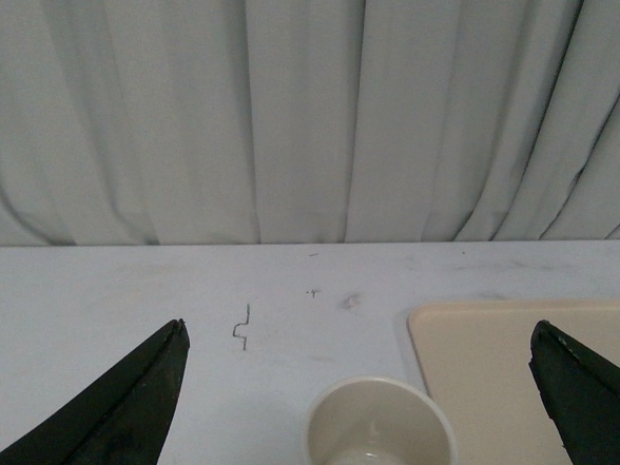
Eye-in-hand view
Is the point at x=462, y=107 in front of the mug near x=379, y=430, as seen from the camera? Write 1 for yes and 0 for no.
0
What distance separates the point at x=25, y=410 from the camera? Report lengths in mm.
372 mm
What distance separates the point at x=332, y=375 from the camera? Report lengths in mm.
407 mm
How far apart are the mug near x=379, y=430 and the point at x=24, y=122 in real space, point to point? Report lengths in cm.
49.7 cm
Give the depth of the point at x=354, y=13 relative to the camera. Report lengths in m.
0.427 m
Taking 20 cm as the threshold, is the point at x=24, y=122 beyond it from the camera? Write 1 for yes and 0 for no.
1
